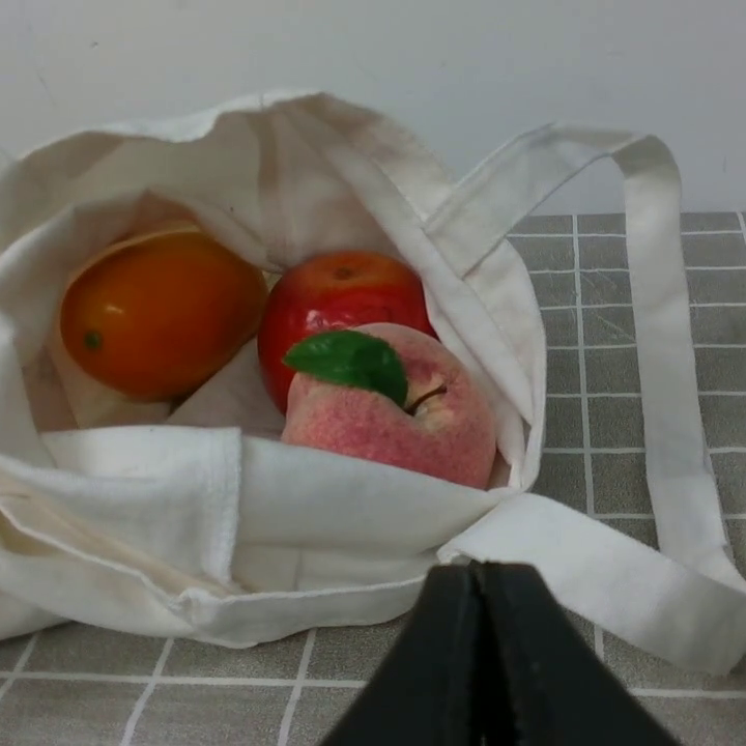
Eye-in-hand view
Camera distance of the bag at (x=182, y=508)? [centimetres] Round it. 25
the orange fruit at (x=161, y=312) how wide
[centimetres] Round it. 7
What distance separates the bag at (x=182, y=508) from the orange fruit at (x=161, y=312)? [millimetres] 103
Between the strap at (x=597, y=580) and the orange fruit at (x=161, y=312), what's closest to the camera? strap
